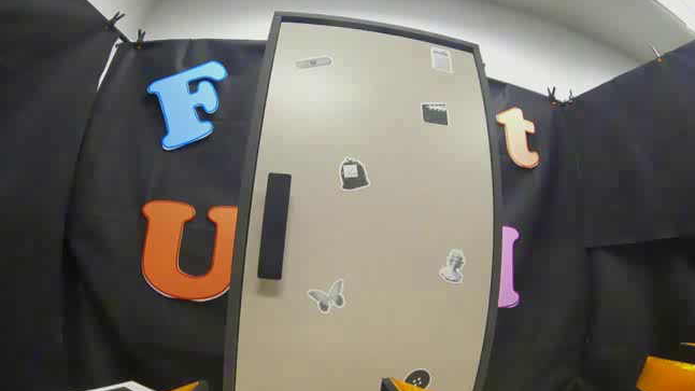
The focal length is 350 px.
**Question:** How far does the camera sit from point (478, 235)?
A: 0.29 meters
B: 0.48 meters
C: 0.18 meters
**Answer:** B

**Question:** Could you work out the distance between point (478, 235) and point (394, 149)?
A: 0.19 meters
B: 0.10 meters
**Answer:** A

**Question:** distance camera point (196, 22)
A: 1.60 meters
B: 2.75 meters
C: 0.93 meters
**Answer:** A

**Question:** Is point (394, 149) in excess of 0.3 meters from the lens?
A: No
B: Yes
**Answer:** B

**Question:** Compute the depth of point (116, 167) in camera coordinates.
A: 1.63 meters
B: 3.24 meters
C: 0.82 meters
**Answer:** C

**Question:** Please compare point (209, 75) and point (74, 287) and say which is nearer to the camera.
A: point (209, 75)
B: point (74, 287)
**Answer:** B

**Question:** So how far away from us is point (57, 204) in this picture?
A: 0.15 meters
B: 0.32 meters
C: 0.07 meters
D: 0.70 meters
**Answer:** D

